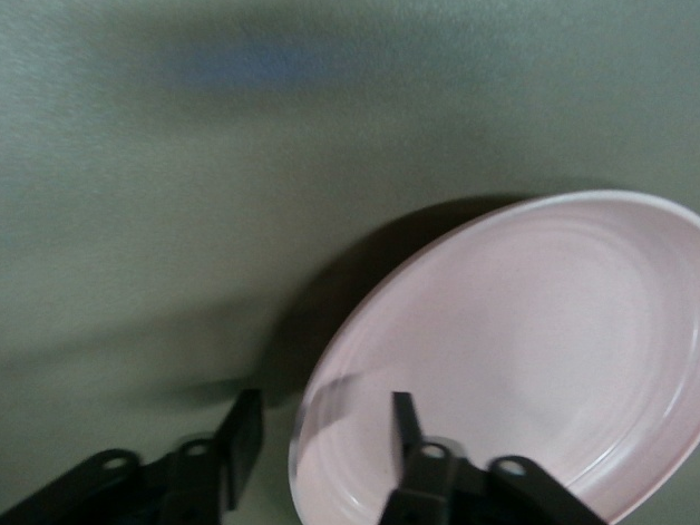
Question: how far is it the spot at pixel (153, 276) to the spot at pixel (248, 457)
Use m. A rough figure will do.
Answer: 0.07 meters

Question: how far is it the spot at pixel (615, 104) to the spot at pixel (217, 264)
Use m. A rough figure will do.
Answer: 0.15 meters

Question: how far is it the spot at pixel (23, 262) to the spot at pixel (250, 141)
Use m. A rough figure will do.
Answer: 0.08 meters

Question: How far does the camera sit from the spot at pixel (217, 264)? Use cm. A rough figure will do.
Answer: 14 centimeters

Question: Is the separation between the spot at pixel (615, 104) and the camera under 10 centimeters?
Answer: no

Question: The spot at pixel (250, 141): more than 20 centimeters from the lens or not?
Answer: no

